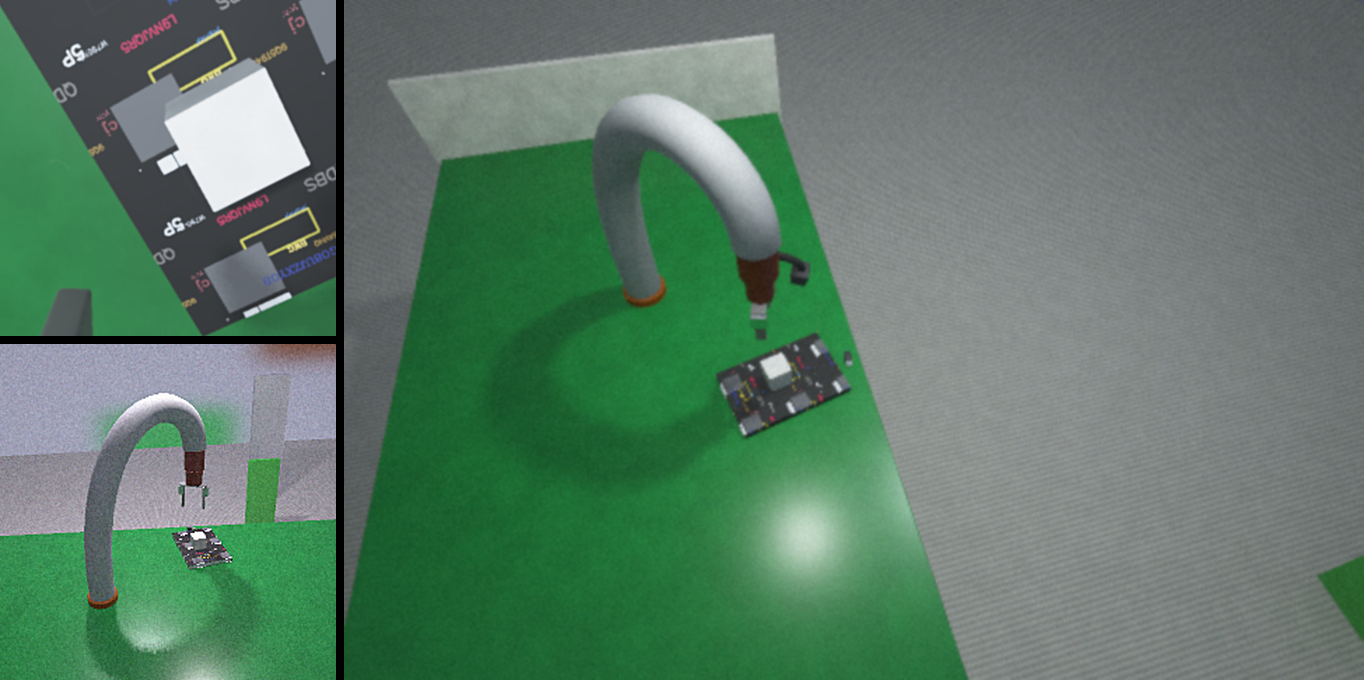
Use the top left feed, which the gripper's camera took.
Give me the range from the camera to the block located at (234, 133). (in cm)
22.1 centimeters
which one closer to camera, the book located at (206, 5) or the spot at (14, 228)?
the book located at (206, 5)
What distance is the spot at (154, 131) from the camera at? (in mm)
267 millimeters
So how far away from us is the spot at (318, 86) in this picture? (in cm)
26.0 centimeters
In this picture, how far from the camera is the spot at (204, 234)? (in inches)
11.1 inches
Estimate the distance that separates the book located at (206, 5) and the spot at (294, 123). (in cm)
7.0 centimeters
